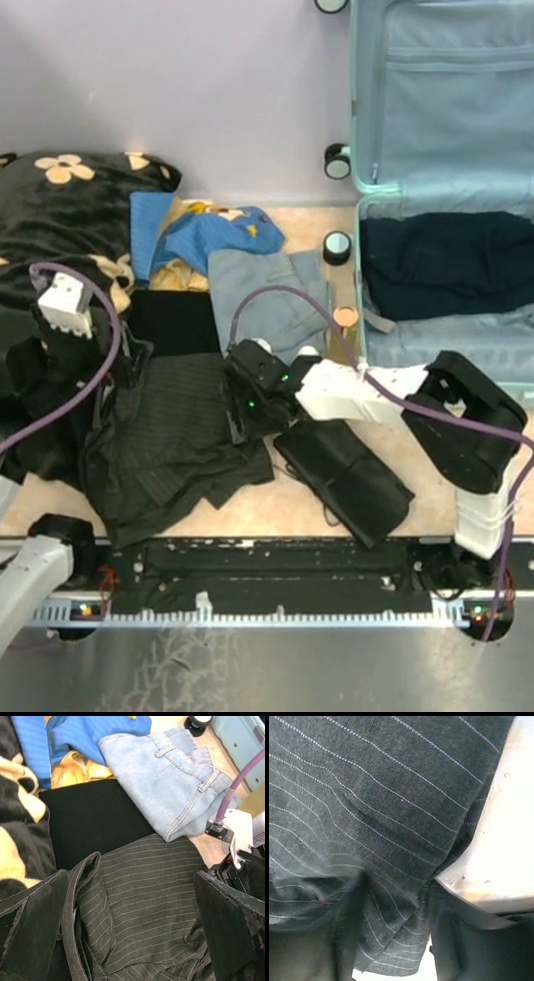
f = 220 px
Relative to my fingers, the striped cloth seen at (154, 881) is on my right.
